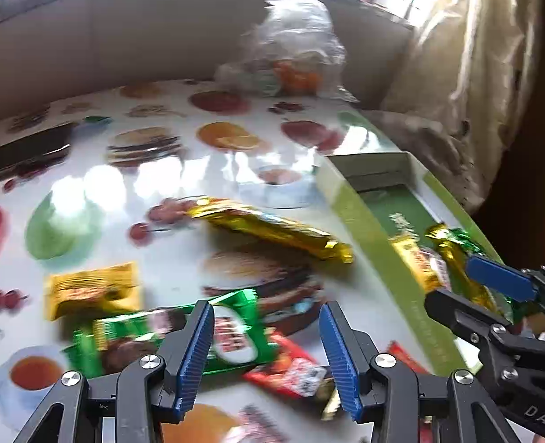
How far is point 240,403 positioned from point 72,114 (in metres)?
0.44

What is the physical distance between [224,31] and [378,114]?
423 mm

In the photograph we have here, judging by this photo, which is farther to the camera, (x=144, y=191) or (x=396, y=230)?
(x=396, y=230)

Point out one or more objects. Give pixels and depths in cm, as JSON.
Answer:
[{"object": "fruit-print table", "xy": [95, 188], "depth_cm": 23.4}, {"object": "red packet", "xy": [292, 370], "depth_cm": 15.1}, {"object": "long gold bar", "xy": [270, 228], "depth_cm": 21.8}, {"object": "yellow packet", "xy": [92, 289], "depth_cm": 15.3}, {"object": "green packet", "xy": [239, 337], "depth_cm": 16.4}]

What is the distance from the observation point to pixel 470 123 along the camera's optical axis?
1.626 ft

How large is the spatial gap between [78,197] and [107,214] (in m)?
0.04

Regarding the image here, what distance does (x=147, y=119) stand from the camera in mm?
331

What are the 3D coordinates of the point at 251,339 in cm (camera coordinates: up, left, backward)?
(-7.5, 1.3, -16.5)

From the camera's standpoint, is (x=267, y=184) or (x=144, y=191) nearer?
(x=144, y=191)

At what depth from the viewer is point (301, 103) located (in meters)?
0.44

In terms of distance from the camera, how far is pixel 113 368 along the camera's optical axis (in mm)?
129

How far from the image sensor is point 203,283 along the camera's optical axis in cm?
19.5

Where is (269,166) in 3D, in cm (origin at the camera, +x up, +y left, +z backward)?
(6.1, 0.3, -30.3)

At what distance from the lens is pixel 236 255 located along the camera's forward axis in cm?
21.7

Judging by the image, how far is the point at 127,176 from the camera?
253mm

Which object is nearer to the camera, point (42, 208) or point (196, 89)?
point (42, 208)

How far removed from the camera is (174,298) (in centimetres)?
18.2

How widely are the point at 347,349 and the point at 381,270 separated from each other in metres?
0.16
